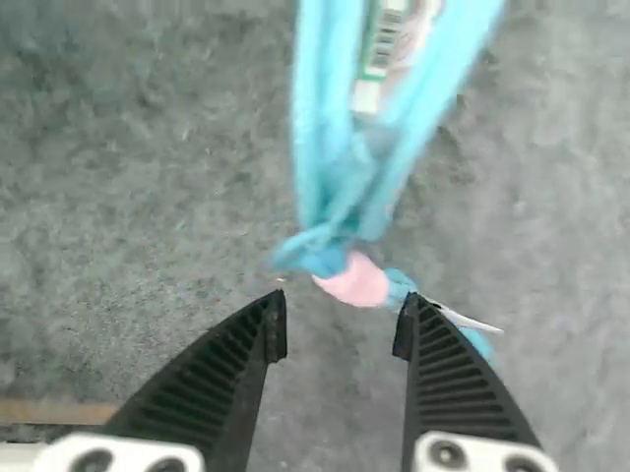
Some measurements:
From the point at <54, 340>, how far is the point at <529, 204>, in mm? The distance is about 222 millimetres.
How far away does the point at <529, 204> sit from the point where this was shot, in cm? Maybe 22.3 centimetres.
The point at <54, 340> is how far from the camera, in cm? 17.7 centimetres or so.
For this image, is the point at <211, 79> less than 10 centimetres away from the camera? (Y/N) N
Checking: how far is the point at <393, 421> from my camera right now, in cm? About 21.3 centimetres.
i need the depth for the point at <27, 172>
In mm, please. Maybe 169 millimetres.
